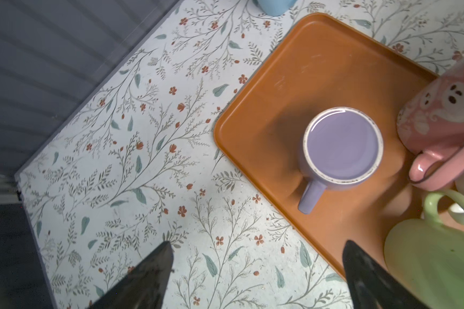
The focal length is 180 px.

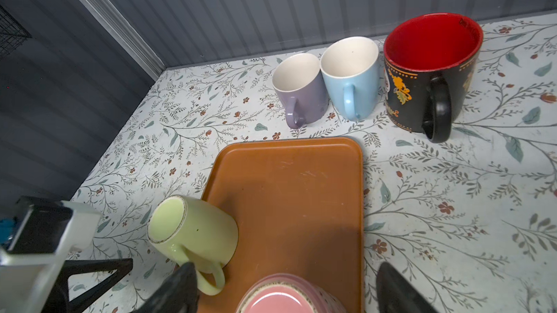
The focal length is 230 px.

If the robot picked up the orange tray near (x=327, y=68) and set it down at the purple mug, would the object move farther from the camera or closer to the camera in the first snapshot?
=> Closer
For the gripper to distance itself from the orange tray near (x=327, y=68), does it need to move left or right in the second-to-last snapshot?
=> Left
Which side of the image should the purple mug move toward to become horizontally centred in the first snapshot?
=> Left
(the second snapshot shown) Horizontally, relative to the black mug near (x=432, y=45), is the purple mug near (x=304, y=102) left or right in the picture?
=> Left
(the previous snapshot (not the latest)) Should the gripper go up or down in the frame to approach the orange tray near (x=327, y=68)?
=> Up
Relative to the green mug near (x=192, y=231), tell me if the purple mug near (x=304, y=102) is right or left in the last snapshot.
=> Right
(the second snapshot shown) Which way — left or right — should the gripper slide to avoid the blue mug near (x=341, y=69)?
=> Left
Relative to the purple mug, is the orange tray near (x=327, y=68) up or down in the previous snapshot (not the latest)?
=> Up
